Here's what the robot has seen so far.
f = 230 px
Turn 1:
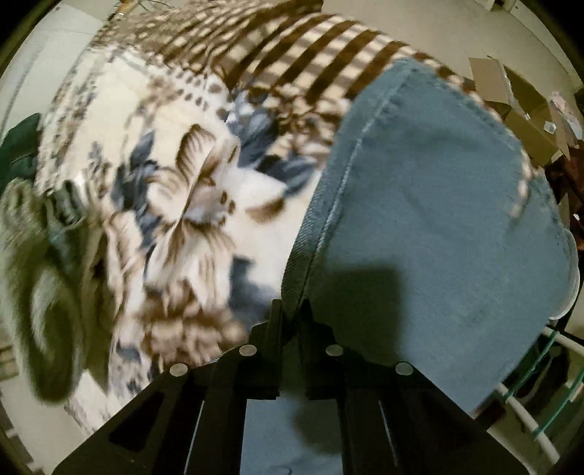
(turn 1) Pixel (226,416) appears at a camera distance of 2 inches.
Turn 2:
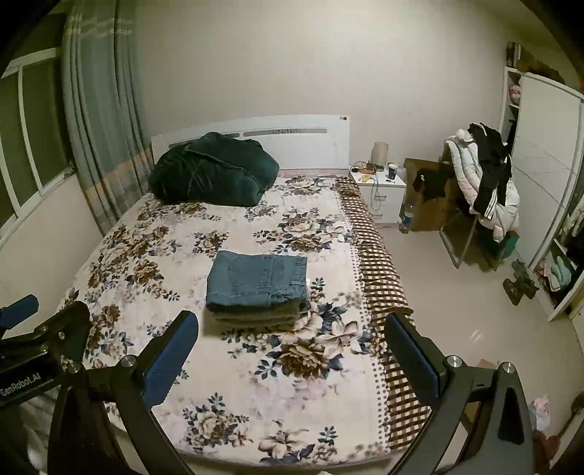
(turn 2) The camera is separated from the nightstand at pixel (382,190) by 67 inches.
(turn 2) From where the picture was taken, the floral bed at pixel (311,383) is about 23 inches away.
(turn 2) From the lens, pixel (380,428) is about 18 inches away.
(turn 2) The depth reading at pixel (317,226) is 47 inches.
